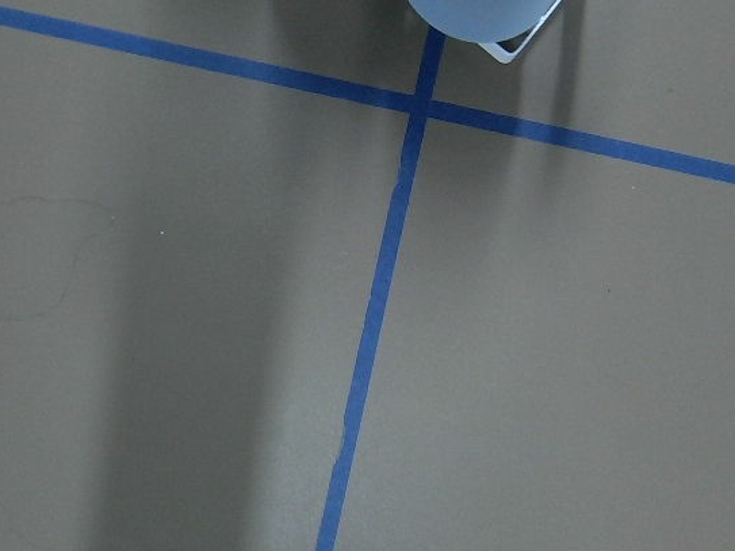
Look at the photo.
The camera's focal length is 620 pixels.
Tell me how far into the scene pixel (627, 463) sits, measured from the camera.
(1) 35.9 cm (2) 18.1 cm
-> 1
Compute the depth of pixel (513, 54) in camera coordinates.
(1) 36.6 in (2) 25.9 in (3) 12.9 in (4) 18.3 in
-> 3
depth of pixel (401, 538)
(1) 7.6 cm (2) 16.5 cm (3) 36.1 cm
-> 3
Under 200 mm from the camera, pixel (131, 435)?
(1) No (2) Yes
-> 1
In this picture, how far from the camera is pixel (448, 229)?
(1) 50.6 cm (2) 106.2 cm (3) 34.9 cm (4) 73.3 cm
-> 3
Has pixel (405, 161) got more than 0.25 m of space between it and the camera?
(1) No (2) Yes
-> 2
